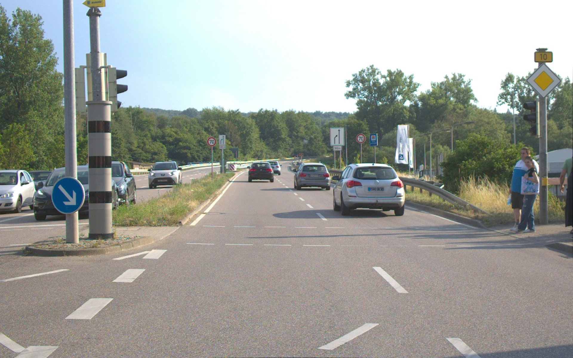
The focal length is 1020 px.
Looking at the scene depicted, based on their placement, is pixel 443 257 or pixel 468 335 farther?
pixel 443 257

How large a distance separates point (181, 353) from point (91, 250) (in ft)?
26.9

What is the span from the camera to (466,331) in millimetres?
9176

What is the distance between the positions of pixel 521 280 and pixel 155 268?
499 cm

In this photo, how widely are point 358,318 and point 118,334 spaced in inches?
94.2

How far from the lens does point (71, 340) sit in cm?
860

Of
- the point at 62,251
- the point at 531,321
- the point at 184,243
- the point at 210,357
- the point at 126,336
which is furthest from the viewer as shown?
the point at 184,243

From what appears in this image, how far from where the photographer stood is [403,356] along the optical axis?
8005 millimetres

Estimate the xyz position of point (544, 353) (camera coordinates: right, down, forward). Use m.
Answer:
(2.06, 1.41, 8.12)

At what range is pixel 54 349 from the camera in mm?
8202

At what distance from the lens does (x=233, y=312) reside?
10.4 meters

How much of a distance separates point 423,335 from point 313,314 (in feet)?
5.13

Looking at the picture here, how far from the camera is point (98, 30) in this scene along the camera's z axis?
18.8m

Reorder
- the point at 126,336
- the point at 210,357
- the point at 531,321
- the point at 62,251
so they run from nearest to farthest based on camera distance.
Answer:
the point at 210,357 → the point at 126,336 → the point at 531,321 → the point at 62,251

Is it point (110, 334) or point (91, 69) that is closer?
point (110, 334)

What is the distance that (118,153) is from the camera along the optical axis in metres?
17.6

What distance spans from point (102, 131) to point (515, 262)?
23.2ft

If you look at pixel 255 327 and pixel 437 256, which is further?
pixel 437 256

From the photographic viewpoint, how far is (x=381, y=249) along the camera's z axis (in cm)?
1792

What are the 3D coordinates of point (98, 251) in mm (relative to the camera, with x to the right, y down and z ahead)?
(-2920, 1191, 16068)

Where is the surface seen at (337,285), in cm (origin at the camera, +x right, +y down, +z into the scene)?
(65, 135, 1265)

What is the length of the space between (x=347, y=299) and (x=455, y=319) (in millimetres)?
1696

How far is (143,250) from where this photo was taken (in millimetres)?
16773
